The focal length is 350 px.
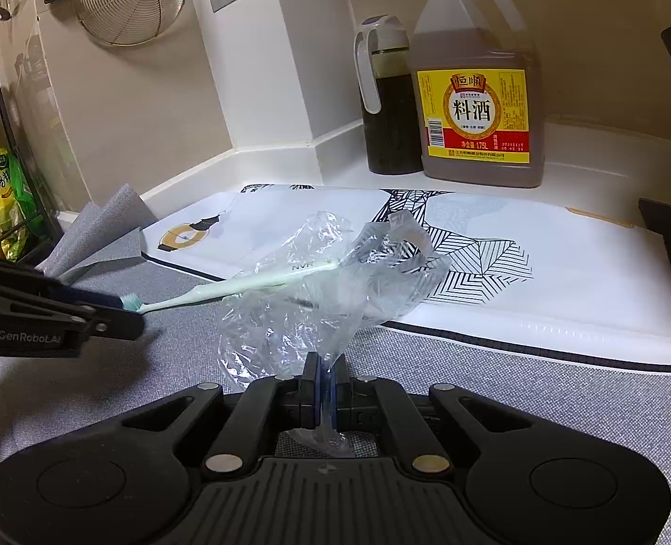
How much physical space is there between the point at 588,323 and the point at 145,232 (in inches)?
16.49

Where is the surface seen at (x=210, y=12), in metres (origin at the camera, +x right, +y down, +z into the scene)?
(-0.165, -0.349, 0.355)

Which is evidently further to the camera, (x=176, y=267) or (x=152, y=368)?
(x=176, y=267)

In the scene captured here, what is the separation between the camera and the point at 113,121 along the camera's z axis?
322 mm

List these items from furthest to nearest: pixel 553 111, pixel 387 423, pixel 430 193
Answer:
pixel 553 111 > pixel 430 193 > pixel 387 423

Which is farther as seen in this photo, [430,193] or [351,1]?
[351,1]

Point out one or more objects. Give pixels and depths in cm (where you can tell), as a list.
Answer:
- pale green toothbrush (248,287): 20.5 cm
- grey mat (543,388): 13.3 cm
- white patterned mat (496,257): 20.4 cm
- dark sauce dispenser (388,102): 35.9 cm
- cooking wine jug (477,93): 29.2 cm
- clear plastic bag (327,289)

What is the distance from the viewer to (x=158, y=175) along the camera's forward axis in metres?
0.388

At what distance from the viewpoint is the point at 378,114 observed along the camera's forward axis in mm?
371

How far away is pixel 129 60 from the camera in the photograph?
314 millimetres

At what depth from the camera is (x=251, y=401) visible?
0.082 m

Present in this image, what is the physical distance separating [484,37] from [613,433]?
1.098 feet

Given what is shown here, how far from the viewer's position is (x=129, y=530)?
0.111 feet

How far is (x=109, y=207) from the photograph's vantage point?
325 millimetres

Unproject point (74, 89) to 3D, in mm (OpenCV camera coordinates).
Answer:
(-287, -206, 270)

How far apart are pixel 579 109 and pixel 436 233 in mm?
294

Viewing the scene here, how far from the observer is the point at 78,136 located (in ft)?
0.949

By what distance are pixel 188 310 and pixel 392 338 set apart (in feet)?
0.459
